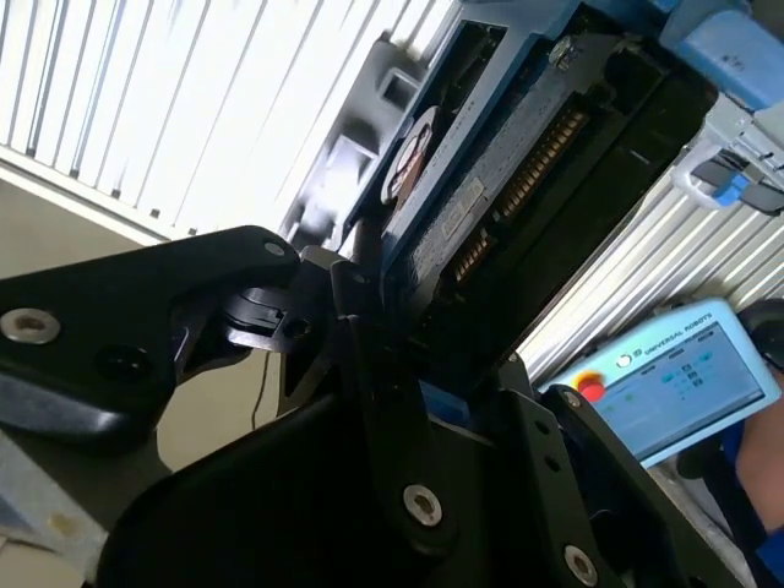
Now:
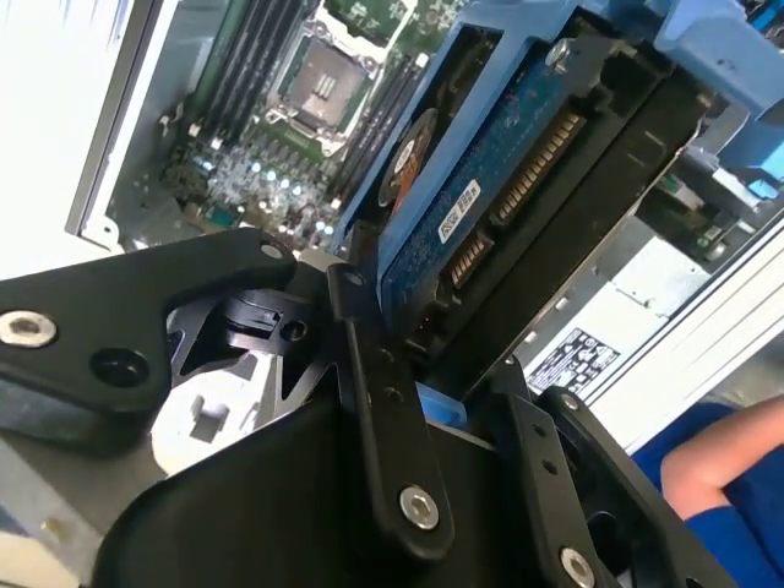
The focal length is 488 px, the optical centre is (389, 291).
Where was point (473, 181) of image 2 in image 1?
moved
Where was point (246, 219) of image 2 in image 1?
out of view
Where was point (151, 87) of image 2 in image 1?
out of view
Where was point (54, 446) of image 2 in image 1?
on the gripper
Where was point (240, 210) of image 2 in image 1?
out of view
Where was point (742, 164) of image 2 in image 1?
out of view
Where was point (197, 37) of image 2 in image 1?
out of view
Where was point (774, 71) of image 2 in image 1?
moved
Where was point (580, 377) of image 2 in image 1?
out of view
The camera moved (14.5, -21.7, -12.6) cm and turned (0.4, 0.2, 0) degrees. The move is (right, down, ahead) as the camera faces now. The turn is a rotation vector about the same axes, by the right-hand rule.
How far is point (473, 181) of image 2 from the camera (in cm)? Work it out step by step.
In image 1: it moved, so can't triangulate
Estimated depth ≈ 11.2 cm
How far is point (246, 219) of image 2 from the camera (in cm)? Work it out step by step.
In image 1: out of view, so can't triangulate
Estimated depth ≈ 47.0 cm
